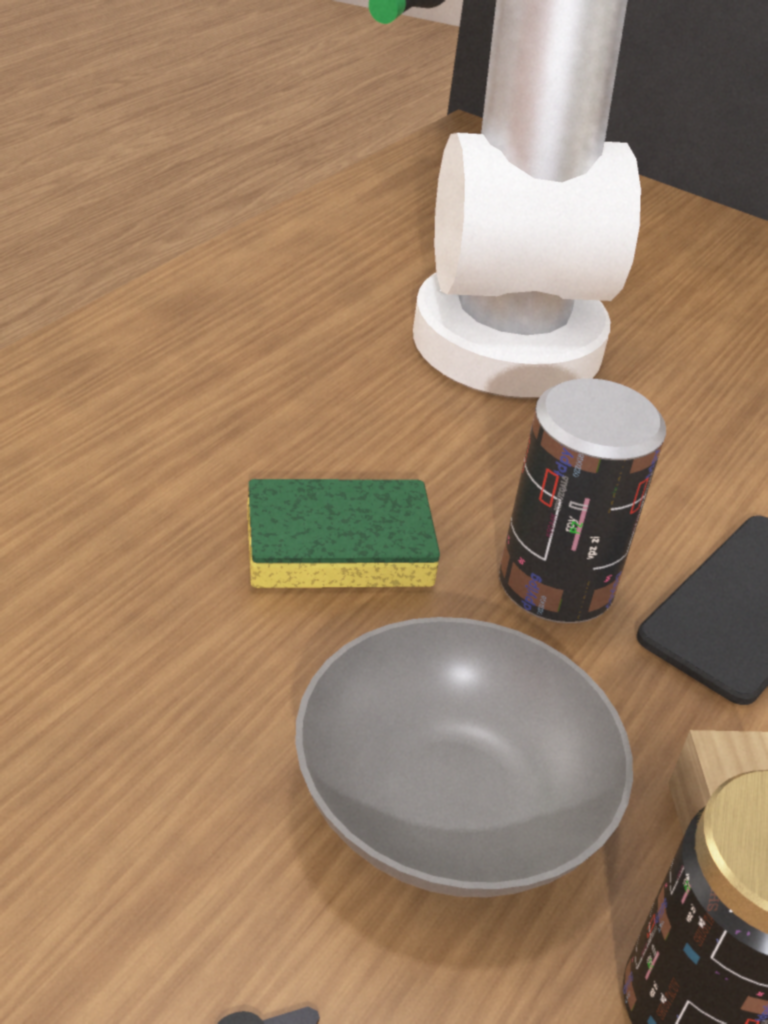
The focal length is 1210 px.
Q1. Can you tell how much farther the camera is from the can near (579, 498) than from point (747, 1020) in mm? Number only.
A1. 166

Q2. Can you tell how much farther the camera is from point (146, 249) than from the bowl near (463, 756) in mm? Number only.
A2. 1865

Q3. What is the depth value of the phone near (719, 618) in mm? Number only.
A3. 669

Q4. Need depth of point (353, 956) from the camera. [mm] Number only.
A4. 503

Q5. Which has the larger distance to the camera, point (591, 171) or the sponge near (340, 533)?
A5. point (591, 171)

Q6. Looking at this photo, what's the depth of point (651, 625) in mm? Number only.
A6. 659

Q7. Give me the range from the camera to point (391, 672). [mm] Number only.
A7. 594

